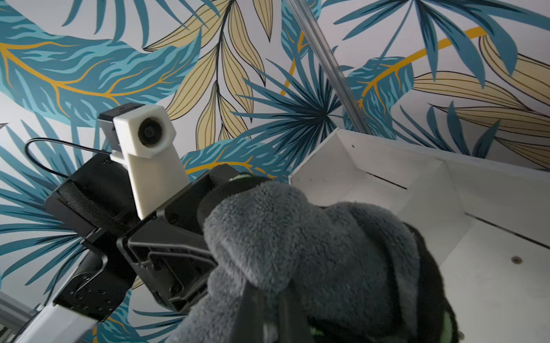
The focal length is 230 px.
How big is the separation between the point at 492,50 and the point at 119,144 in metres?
0.521

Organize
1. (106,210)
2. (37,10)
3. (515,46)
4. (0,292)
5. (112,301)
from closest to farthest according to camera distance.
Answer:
(106,210) < (112,301) < (515,46) < (37,10) < (0,292)

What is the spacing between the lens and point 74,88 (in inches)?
19.69

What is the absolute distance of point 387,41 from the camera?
499 millimetres

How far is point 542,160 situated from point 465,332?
370 millimetres

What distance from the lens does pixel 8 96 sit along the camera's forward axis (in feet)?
1.529

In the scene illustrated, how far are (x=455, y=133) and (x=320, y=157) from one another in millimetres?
345

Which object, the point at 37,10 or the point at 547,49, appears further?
the point at 37,10

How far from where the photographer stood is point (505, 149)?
457 mm

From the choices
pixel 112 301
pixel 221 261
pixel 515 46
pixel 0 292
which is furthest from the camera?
pixel 0 292

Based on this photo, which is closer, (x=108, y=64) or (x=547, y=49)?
(x=547, y=49)

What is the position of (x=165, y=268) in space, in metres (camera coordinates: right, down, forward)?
(-0.081, 0.067, 0.179)

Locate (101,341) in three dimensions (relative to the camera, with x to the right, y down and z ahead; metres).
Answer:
(-0.486, 0.442, 0.682)

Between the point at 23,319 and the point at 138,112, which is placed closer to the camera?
the point at 138,112

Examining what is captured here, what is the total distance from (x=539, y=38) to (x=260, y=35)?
527mm

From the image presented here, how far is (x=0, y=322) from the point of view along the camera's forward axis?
551 millimetres

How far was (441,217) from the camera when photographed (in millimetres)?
271

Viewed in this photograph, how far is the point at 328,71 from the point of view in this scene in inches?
27.35

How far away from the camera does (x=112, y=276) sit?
253 millimetres

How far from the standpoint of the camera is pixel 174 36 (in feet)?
1.769

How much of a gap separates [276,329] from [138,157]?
0.512 feet

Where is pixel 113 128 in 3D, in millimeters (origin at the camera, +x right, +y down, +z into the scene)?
(-119, -30, 170)

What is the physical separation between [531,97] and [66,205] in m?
0.630
